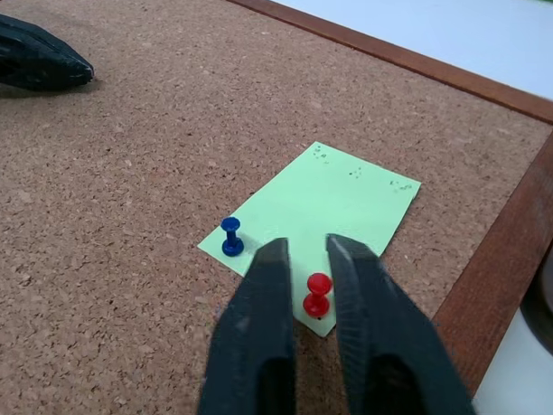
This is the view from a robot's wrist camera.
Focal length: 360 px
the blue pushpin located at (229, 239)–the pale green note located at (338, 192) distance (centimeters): 4.9
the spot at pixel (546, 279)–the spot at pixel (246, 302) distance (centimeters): 10.5
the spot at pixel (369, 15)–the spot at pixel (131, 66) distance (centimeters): 18.4
